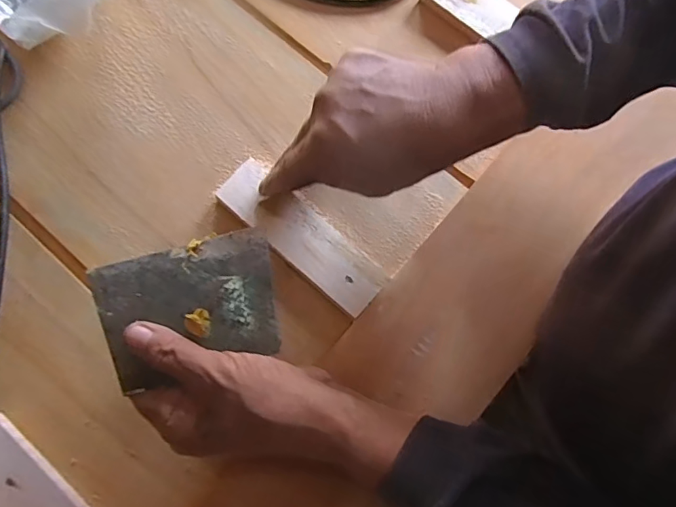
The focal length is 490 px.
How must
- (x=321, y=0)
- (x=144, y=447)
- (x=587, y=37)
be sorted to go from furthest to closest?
(x=321, y=0)
(x=144, y=447)
(x=587, y=37)

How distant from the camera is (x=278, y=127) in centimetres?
42.5

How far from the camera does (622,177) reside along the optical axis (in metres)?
0.411

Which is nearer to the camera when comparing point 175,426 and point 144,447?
point 175,426

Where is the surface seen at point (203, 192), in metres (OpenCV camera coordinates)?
(-0.111, -0.051, 0.410)

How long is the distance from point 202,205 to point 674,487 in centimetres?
36.4

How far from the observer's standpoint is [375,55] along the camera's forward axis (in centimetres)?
30.7

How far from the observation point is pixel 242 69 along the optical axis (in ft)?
1.443

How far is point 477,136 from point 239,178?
0.194 meters

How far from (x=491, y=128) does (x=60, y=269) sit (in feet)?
1.118

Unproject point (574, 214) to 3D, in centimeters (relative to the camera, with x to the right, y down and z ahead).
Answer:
(18.9, -3.1, 39.4)

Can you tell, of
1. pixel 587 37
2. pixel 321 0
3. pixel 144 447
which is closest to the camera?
pixel 587 37

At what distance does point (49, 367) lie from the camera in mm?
376

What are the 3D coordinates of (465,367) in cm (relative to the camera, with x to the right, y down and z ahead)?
(9.6, 8.5, 37.2)

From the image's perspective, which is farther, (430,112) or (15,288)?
(15,288)

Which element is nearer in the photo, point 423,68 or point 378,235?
point 423,68

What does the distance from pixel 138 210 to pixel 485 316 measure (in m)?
0.290

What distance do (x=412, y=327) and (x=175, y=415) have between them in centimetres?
17.9

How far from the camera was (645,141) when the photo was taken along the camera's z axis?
0.423m

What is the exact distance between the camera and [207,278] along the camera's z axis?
33.9cm

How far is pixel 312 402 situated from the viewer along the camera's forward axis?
299 millimetres

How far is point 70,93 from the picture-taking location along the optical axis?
1.405 ft

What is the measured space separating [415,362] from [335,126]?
18.6 cm
